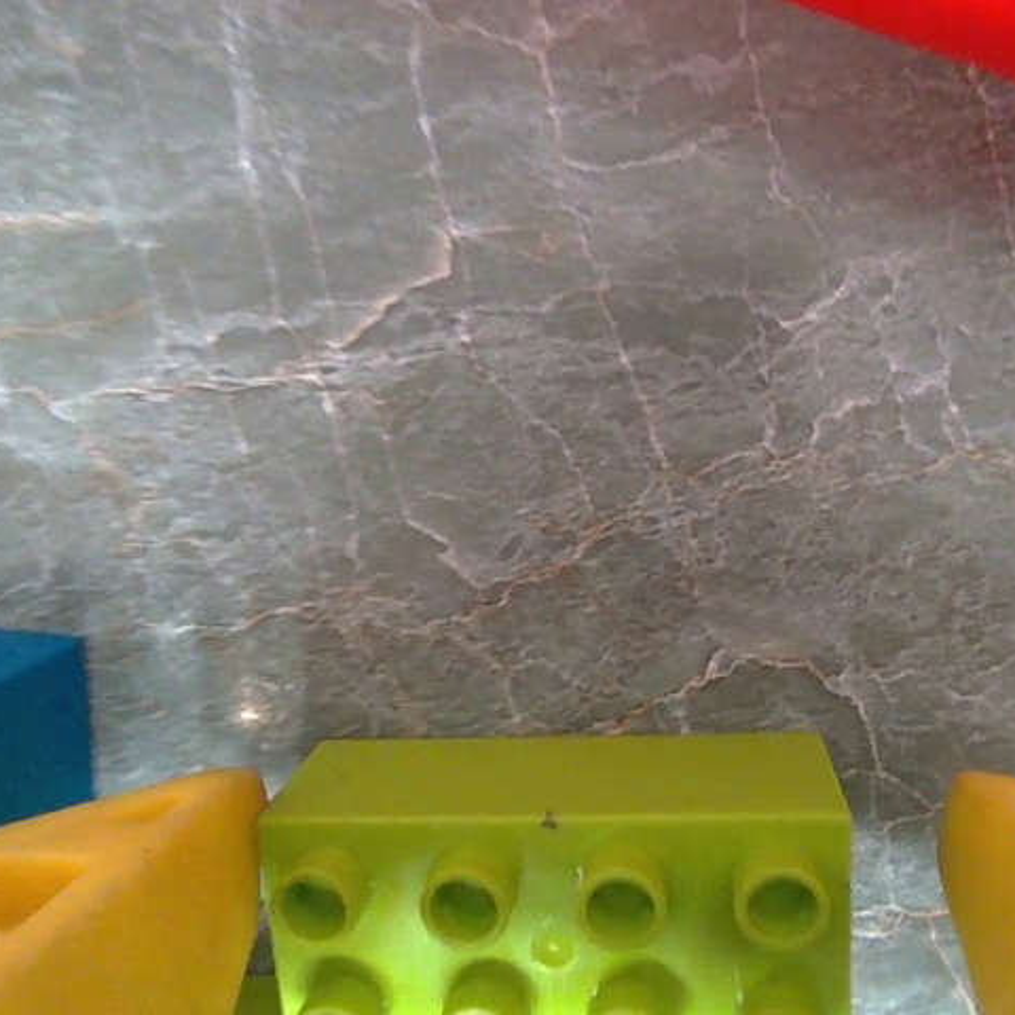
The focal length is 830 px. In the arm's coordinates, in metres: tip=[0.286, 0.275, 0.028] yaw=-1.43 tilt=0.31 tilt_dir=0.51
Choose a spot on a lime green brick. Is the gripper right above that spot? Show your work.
Lime green brick: pixel (557, 876)
Going straight down, the gripper lands at: (608, 811)
Offset right in the image ≈ -0.003 m
Offset up in the image ≈ -0.001 m
Image right, in the arm's axes = (cos(yaw), sin(yaw)) = (cos(-1.43), sin(-1.43)) = (0.140, -0.990)
Image up, in the arm's axes = (-sin(yaw), cos(yaw)) = (0.990, 0.140)
Move = offset right * image right + offset up * image up = -0.003 * (0.140, -0.990) + (-0.001) * (0.990, 0.140) = (-0.001, 0.003) m
New position = tip + move = (0.286, 0.275) + (-0.001, 0.003) = (0.285, 0.278) m
Length of the move = sqrt((-0.001)^2 + 0.003^2) = 0.003 m
Lined up (within 0.02 m)? 0.003 < 0.02, so yes
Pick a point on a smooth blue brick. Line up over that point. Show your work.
Smooth blue brick: pixel (7, 728)
Going straight down, the gripper lands at: (608, 811)
Offset right in the image ≈ -0.068 m
Offset up in the image ≈ 0.009 m
Image right, in the arm's axes = (cos(yaw), sin(yaw)) = (cos(-1.43), sin(-1.43)) = (0.140, -0.990)
Image up, in the arm's axes = (-sin(yaw), cos(yaw)) = (0.990, 0.140)
Move = offset right * image right + offset up * image up = -0.068 * (0.140, -0.990) + 0.009 * (0.990, 0.140) = (-0.001, 0.069) m
New position = tip + move = (0.286, 0.275) + (-0.001, 0.069) = (0.285, 0.344) m
Length of the move = sqrt((-0.001)^2 + 0.069^2) = 0.069 m
Lined up before moving (within 0.02 m)? 0.069 >= 0.02, so no
